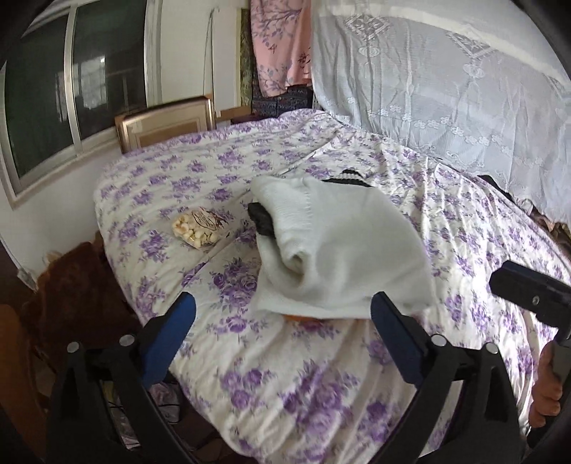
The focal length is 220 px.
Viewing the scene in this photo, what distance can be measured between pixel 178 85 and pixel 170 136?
353mm

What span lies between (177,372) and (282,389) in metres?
0.108

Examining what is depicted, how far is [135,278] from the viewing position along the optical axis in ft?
0.845

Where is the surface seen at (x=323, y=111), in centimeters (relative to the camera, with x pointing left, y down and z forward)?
(-21.1, -63.1, 98.8)

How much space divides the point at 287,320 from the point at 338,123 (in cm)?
93.4

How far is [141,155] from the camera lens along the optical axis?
52.7 centimetres

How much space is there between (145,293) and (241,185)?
0.282m

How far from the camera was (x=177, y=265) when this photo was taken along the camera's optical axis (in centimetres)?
26.4

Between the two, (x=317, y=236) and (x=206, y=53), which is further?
(x=206, y=53)

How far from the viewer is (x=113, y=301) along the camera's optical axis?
0.410 m

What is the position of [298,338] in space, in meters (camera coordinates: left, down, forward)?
(-0.016, 0.102, 0.197)

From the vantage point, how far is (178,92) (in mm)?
1092

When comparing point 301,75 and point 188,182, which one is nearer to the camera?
point 188,182

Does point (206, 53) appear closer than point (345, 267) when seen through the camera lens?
No

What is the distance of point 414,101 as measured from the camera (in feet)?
2.101

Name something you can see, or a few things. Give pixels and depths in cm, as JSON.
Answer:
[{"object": "snack bag", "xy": [200, 228], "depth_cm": 29.2}, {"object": "folded white sweater", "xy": [339, 246], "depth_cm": 18.9}]

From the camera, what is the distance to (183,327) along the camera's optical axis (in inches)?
3.52

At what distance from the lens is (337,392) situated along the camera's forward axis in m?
0.151
